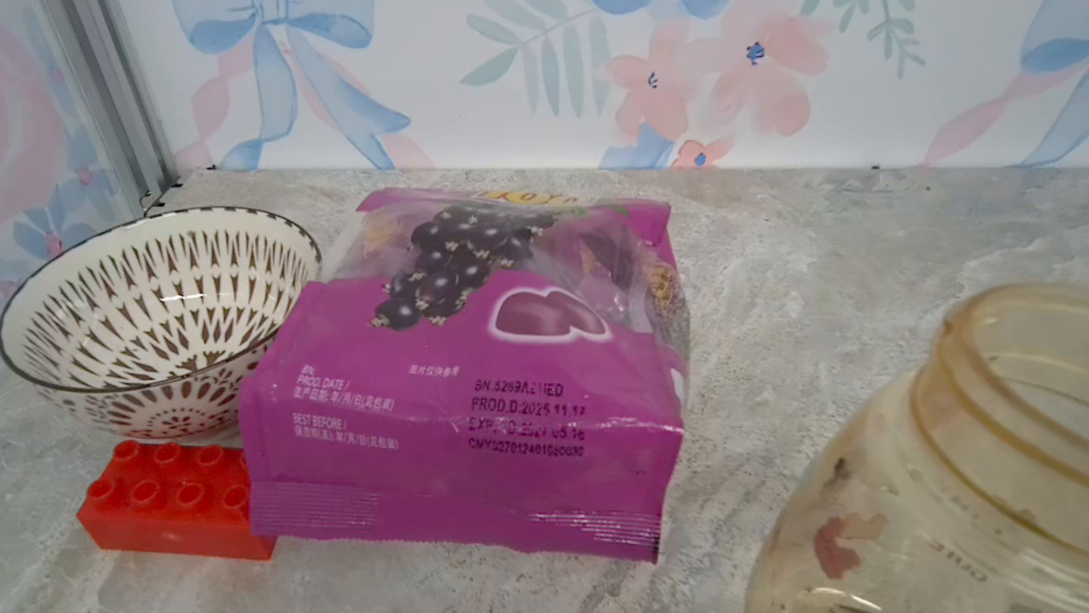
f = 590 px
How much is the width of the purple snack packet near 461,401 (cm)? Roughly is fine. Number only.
13
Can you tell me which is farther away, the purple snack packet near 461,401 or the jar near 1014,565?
purple snack packet
